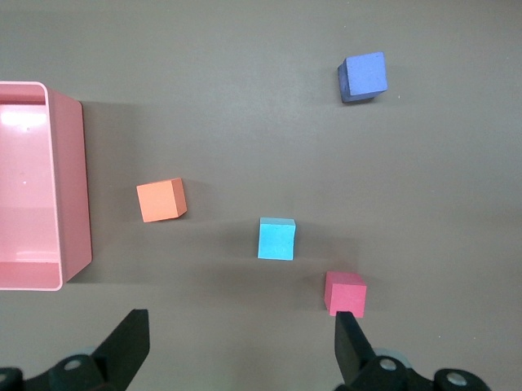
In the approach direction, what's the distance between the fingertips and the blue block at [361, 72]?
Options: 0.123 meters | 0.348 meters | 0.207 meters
0.348 meters
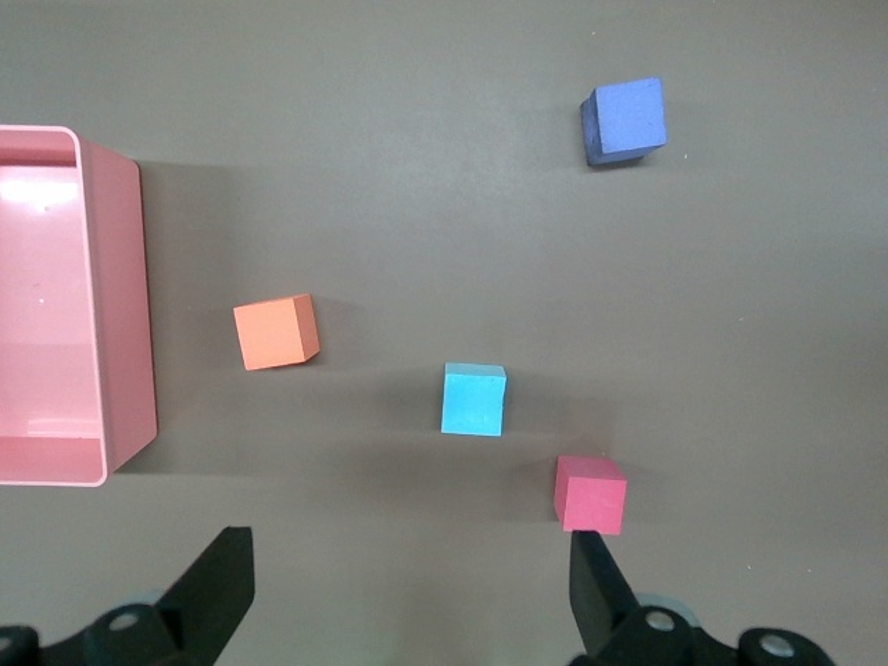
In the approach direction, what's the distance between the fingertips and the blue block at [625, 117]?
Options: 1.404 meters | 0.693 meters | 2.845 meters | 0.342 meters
0.342 meters
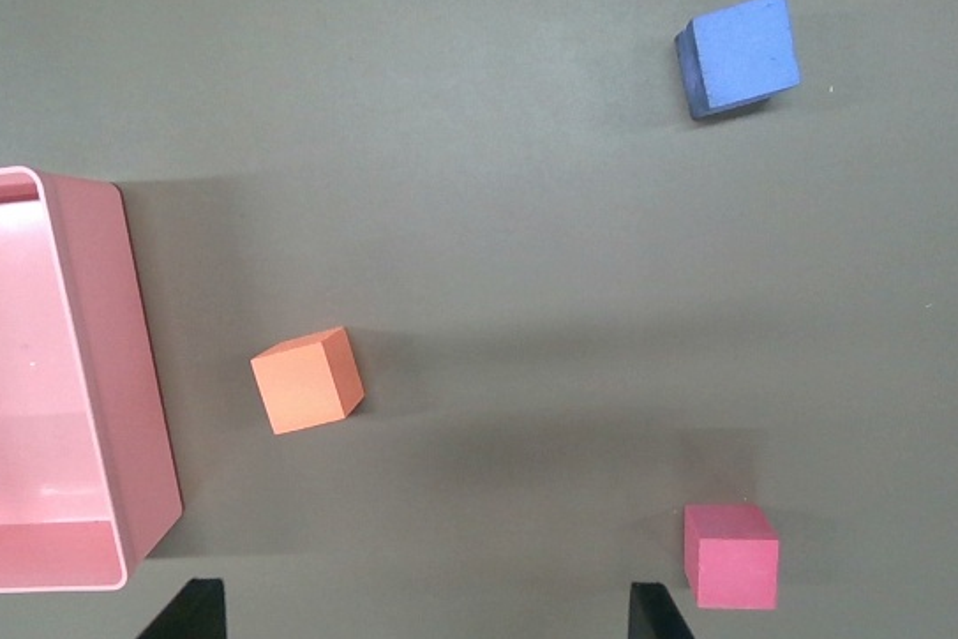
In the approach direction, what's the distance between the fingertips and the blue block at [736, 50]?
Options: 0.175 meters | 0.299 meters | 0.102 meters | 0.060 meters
0.299 meters
